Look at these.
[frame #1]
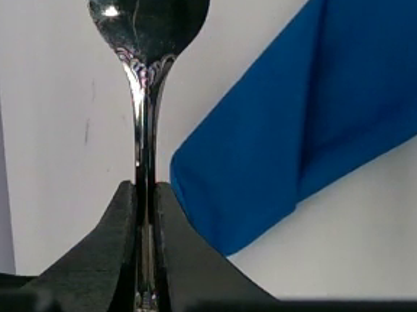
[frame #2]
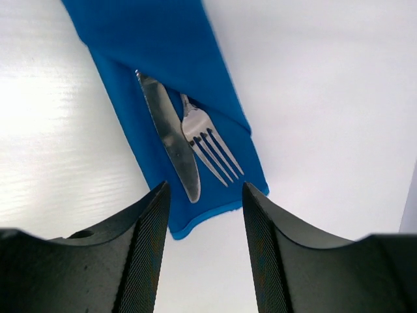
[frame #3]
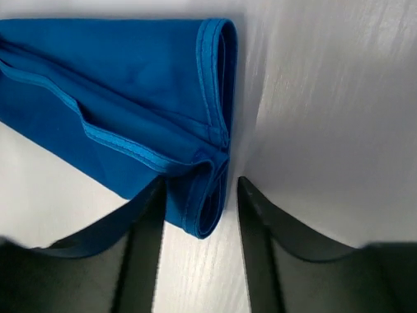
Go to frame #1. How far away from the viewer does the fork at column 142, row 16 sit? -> The depth is 137 mm.
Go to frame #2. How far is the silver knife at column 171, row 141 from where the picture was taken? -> Roughly 207 mm from the viewpoint.
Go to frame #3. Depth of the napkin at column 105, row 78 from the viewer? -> 165 mm or so.
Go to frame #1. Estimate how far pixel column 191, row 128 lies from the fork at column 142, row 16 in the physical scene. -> 277 mm or so.
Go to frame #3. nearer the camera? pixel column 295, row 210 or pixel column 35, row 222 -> The nearer one is pixel column 295, row 210.
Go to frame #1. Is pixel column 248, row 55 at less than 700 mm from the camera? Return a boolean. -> True
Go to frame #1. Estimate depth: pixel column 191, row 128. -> That's 414 mm.
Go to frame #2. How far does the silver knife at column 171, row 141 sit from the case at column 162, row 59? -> The distance is about 63 mm.
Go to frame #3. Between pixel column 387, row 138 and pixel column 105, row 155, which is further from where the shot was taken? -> Pixel column 105, row 155, it's more distant.
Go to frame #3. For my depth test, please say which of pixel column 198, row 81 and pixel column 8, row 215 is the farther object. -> I think pixel column 8, row 215.
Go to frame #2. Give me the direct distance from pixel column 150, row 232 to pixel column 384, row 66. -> I'd say 316 mm.
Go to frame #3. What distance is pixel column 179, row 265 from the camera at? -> Roughly 207 mm.
